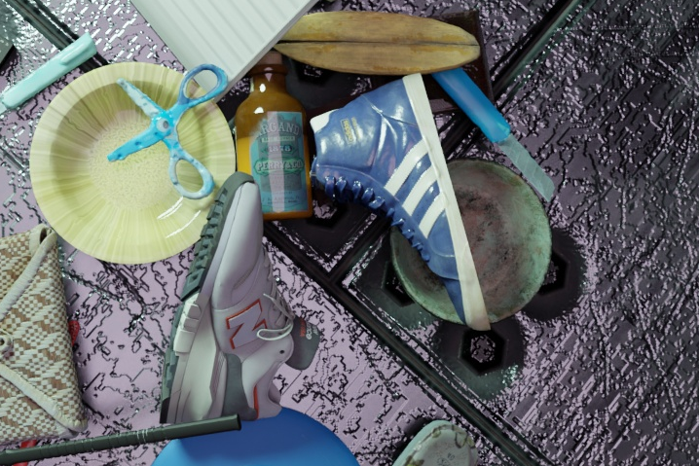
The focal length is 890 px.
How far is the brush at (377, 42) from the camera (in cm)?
84.3
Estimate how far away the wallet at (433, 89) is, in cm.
87.9
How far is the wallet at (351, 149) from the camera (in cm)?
85.6
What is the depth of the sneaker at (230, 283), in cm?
78.9
